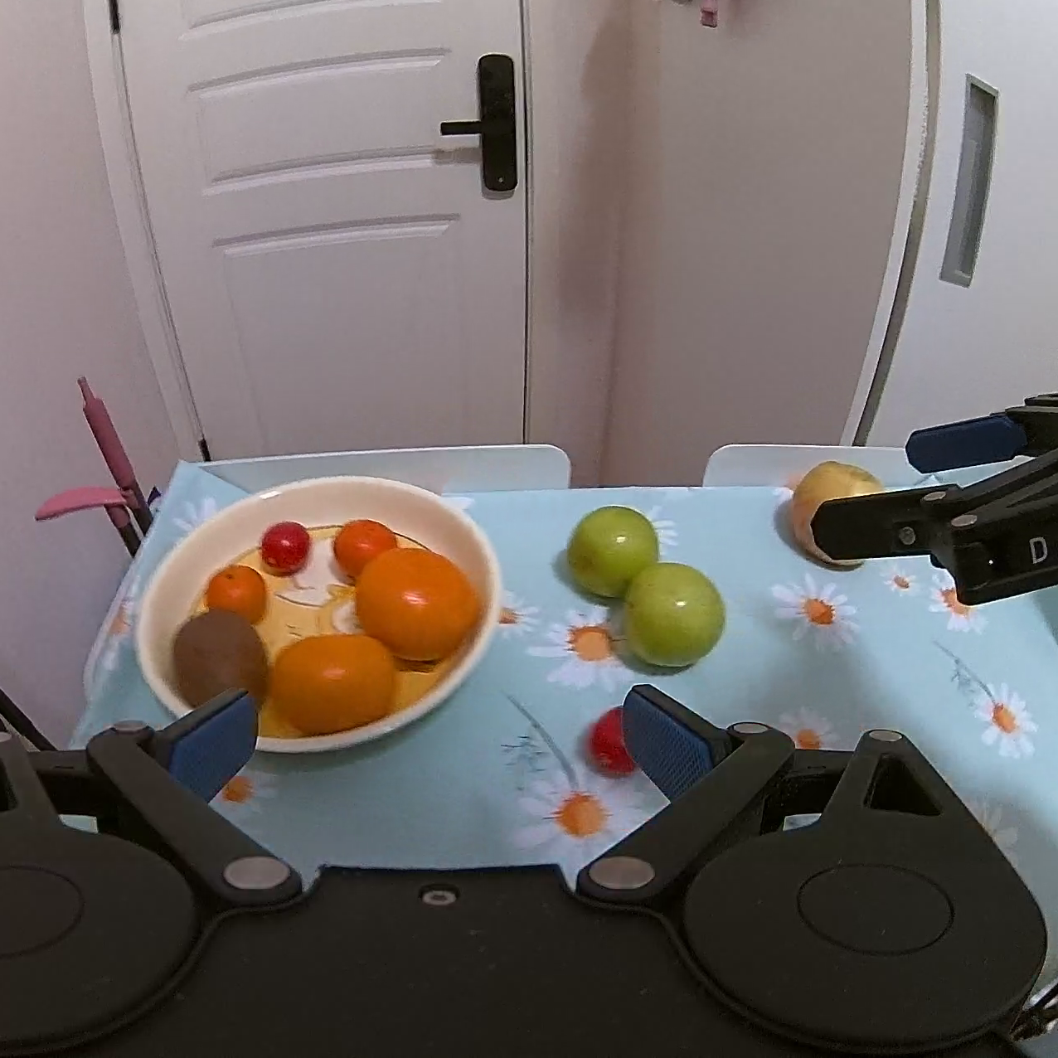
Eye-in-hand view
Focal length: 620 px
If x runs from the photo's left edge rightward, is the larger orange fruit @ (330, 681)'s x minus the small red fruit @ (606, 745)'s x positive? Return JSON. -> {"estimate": "no"}
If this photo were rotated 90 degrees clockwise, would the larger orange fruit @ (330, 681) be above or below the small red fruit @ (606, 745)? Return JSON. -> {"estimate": "above"}
